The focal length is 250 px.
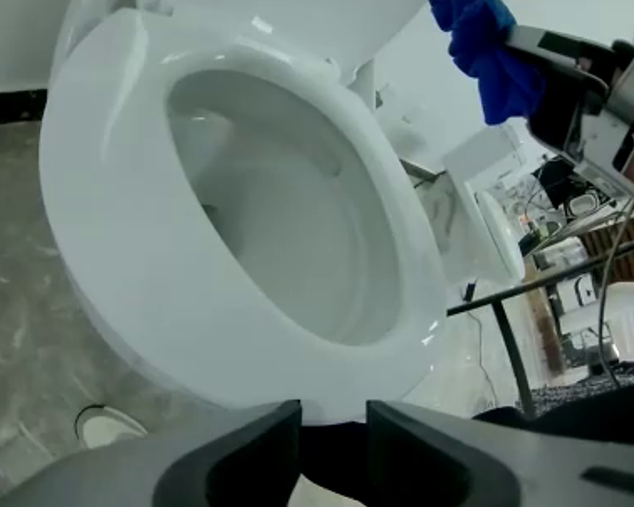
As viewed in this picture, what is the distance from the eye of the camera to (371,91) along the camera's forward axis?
1.243ft

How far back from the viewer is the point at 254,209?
0.445 metres

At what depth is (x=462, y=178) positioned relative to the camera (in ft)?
3.222

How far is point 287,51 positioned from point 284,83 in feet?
0.189

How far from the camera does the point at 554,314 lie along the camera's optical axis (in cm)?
319.5

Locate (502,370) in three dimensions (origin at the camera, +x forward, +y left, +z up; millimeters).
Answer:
(1788, -1657, -1019)

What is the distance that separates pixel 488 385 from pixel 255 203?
2.162 meters

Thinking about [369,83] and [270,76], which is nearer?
[270,76]

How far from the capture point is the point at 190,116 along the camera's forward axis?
29.5 cm

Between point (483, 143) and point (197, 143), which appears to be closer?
point (197, 143)

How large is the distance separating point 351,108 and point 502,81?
0.660 ft

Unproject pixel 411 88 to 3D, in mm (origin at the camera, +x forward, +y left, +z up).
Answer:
(893, -368, 671)

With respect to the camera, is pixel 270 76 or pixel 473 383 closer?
pixel 270 76

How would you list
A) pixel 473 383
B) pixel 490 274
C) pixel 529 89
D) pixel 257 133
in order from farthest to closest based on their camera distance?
pixel 473 383 > pixel 490 274 > pixel 257 133 > pixel 529 89

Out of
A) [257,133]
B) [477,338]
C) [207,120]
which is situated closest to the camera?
[207,120]

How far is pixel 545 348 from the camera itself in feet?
9.178

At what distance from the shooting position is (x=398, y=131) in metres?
1.162

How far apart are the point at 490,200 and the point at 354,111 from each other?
38.49 inches

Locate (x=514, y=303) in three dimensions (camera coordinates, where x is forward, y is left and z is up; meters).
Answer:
(2.652, -2.500, -0.586)

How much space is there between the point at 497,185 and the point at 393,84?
33.23 inches

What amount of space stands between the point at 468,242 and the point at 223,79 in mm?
1171

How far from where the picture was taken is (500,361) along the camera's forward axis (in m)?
1.808

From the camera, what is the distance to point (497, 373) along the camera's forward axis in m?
1.722
